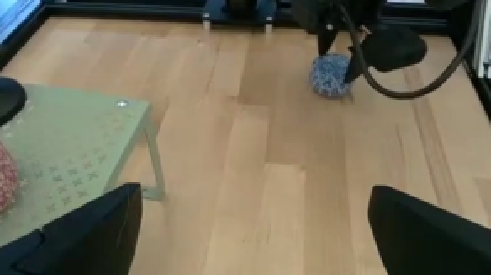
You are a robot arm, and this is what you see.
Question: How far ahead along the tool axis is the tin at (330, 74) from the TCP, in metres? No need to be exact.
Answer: 0.42 metres

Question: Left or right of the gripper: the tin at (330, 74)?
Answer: right

